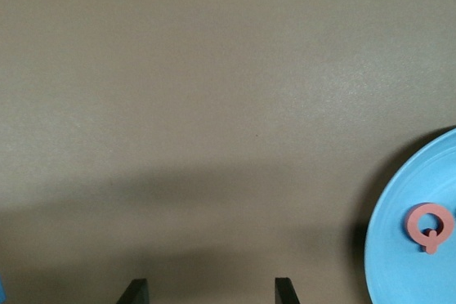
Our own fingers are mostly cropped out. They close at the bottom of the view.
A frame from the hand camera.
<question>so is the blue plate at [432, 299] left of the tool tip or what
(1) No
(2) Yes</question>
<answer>1</answer>
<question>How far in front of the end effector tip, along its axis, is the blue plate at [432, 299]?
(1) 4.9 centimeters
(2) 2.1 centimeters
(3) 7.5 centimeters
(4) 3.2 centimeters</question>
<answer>3</answer>
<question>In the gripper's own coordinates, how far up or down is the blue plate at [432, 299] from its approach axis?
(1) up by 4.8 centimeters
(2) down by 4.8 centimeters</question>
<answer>2</answer>
